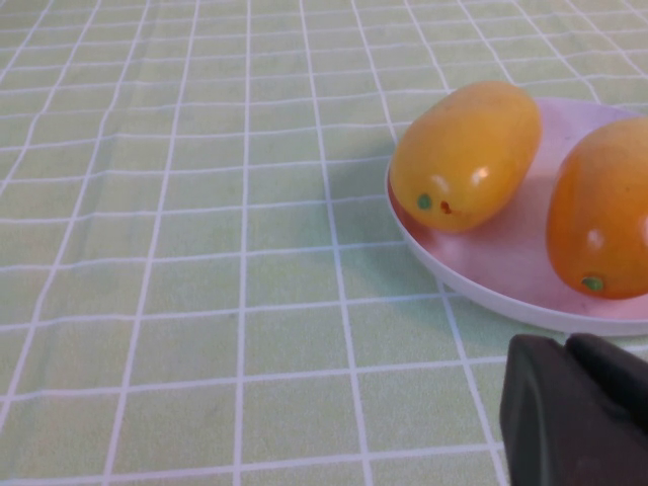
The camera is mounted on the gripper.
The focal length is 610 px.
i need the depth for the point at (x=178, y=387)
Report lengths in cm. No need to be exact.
26 cm
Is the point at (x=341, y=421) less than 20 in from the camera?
yep
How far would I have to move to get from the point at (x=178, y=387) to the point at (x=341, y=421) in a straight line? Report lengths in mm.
70 mm
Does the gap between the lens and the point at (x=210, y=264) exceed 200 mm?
yep
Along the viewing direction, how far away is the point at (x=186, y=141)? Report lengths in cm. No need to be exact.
40 cm
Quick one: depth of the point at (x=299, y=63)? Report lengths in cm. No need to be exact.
48 cm
